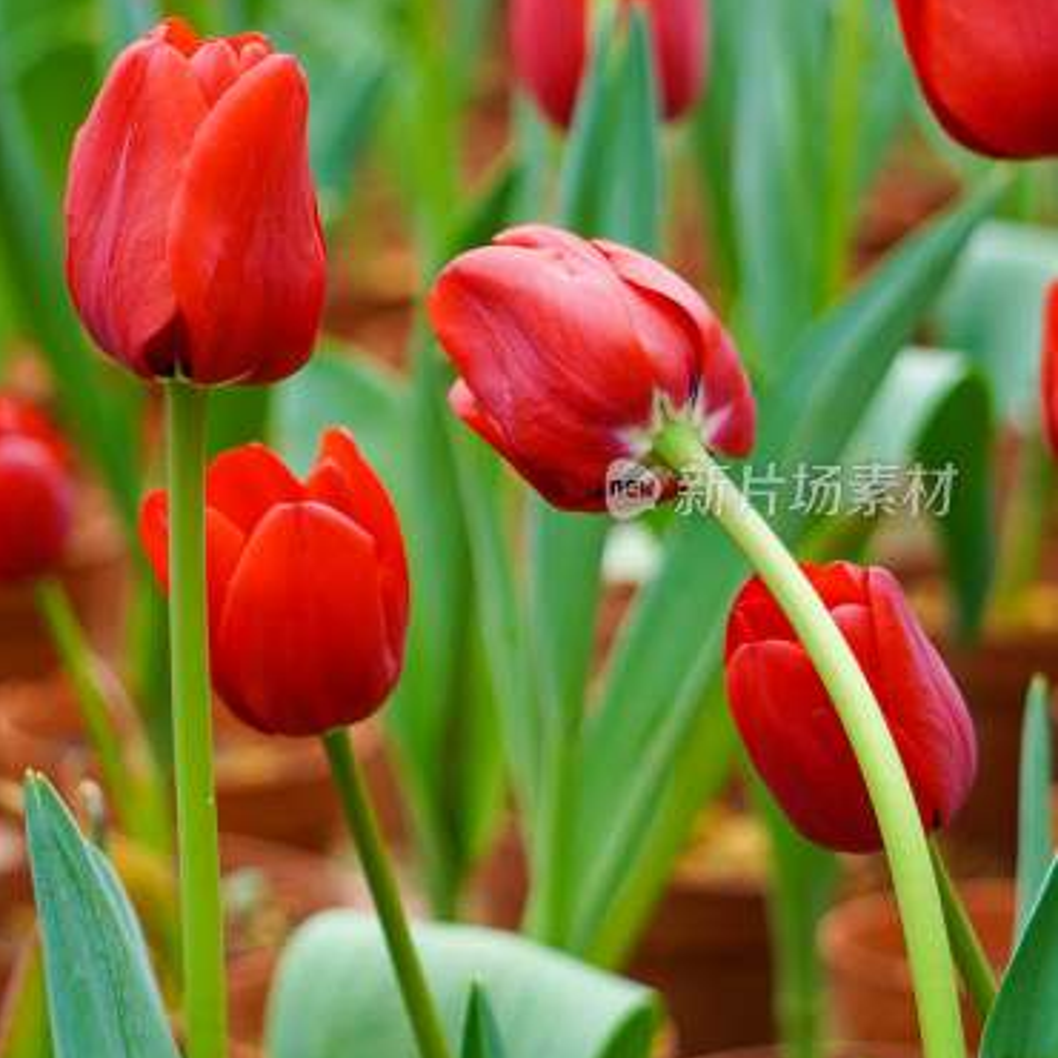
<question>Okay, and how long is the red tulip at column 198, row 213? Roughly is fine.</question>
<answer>6 centimeters</answer>
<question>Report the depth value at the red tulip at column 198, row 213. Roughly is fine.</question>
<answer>74 centimeters</answer>
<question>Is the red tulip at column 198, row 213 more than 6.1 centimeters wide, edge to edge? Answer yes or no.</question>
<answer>No</answer>
